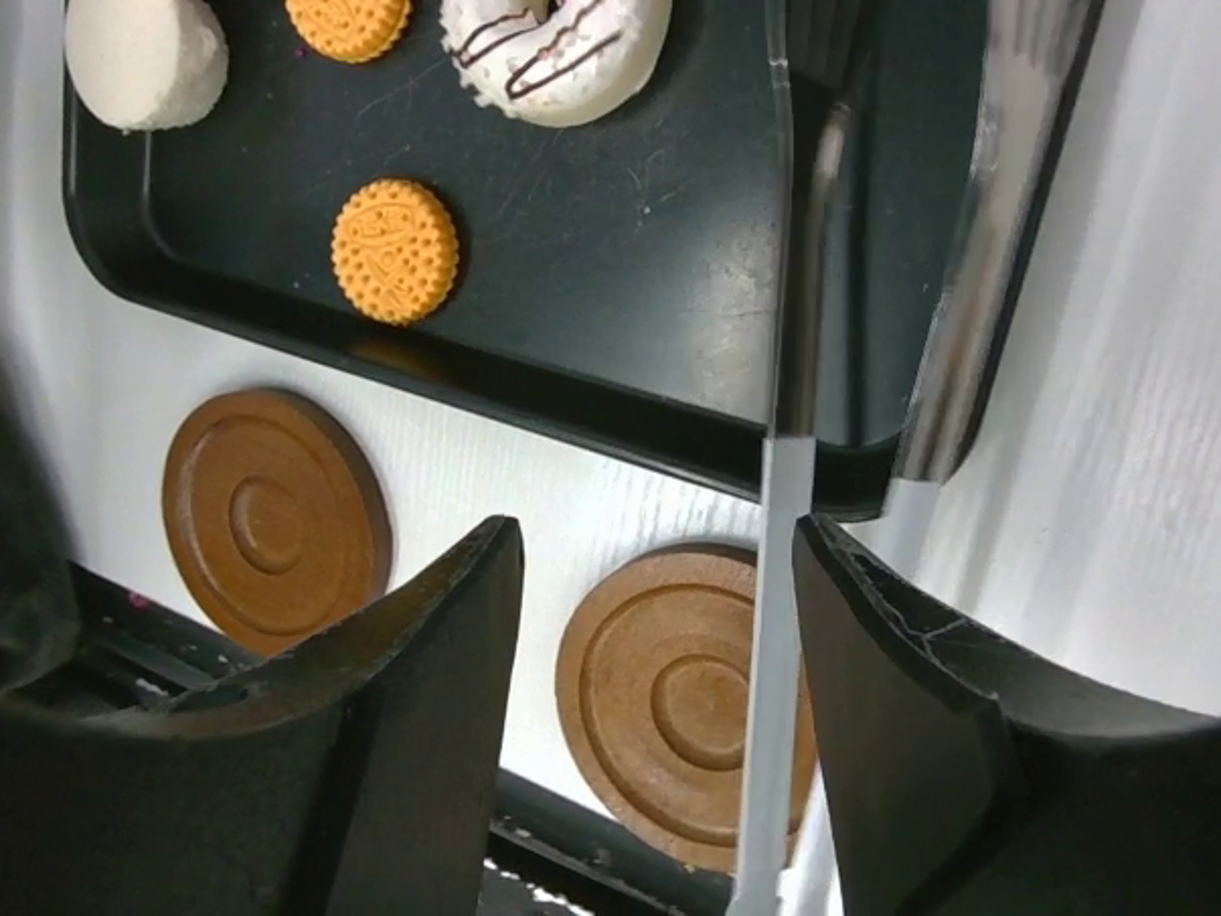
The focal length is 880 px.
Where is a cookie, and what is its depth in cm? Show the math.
Position in the image: (393, 246)
Edges: (395, 181), (395, 323)
Span in the image = 323 − 181 = 142 px
Real span ≈ 4.7 cm
Depth = focal length × real span ÷ span in the image = 880 × 4.7 ÷ 142 = 29.1 cm
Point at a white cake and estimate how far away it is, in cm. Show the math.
Position in the image: (142, 35)
Edges: (65, 40), (223, 40)
Span in the image = 223 − 65 = 158 px
Real span ≈ 5.8 cm
Depth = focal length × real span ÷ span in the image = 880 × 5.8 ÷ 158 = 32.3 cm
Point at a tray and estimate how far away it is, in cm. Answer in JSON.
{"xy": [596, 339], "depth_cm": 28.3}
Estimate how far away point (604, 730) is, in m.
0.298
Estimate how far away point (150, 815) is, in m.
0.047
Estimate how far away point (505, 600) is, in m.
0.130
